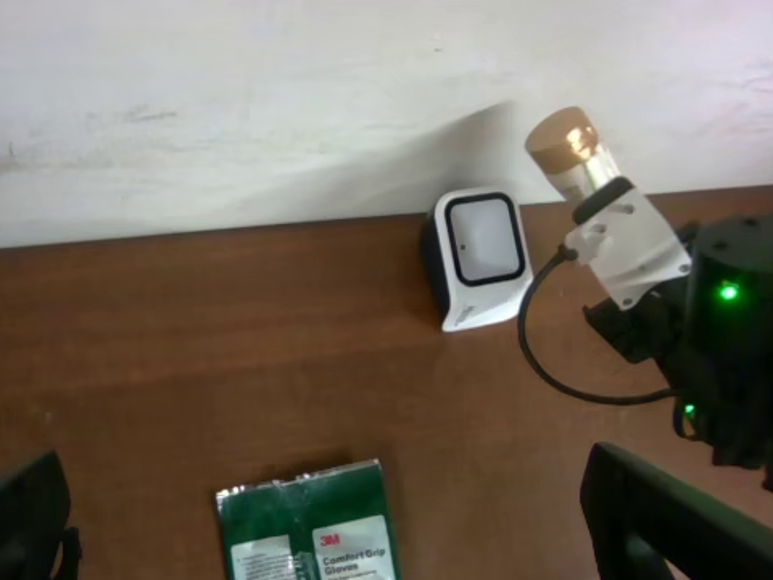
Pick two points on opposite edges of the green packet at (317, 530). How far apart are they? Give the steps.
Real size ≈ 14.0 cm
Edges: (225, 546), (390, 518)
Size in pixels = √((390 - 225)² + (546 - 518)²) = 167 px
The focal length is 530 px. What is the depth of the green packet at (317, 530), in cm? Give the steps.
Depth = focal length × real size / size in pixels = 530 × 14.0 / 167 = 44.4 cm
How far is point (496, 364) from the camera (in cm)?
53.3
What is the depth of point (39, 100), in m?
0.36
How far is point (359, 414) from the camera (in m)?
0.49
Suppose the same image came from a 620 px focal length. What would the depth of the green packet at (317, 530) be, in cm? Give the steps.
Depth = focal length × real size / size in pixels = 620 × 14.0 / 167 = 52.0 cm
